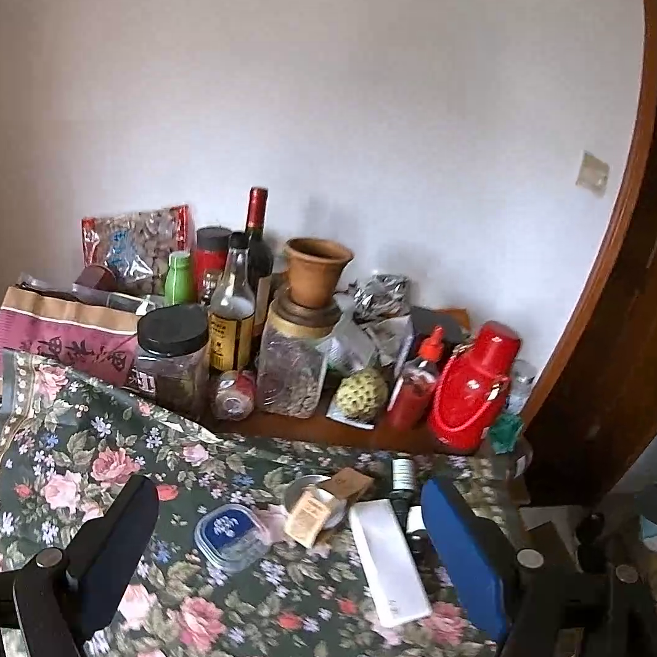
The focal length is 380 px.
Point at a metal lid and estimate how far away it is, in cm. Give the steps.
Pixel: (174, 331)
Edge pixels: (137, 335), (207, 326)
Size in pixels = √((207 − 137)² + (335 − 326)²) = 71 px
Actual size ≈ 8.5 cm
Distance = focal length × actual size / size in pixels = 380 × 8.5 / 71 = 45.5 cm
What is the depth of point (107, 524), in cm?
8.0
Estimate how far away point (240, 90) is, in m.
0.516
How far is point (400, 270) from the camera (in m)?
0.728
